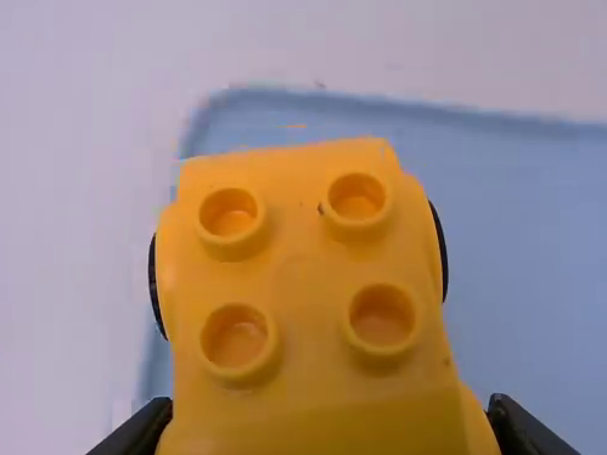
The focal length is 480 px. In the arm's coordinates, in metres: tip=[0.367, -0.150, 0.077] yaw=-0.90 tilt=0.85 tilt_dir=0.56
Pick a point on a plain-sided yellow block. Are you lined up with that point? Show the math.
Plain-sided yellow block: pixel (327, 420)
Going straight down, the gripper lands at: (331, 424)
Offset right in the image ≈ -0.003 m
Offset up in the image ≈ 0.000 m
Image right, in the arm's axes = (cos(yaw), sin(yaw)) = (cos(-0.90), sin(-0.90)) = (0.622, -0.783)
Image up, in the arm's axes = (-sin(yaw), cos(yaw)) = (0.783, 0.622)
Move = offset right × image right + offset up × image up = -0.003 × (0.622, -0.783) + 0.000 × (0.783, 0.622) = (-0.002, 0.002) m
Goal = tip + move = (0.367, -0.150) + (-0.002, 0.002) = (0.365, -0.148) m
Distance to move = √((-0.002)² + 0.002²) = 0.003 m
Lined up (within 0.02 m)? 0.003 < 0.02, so yes
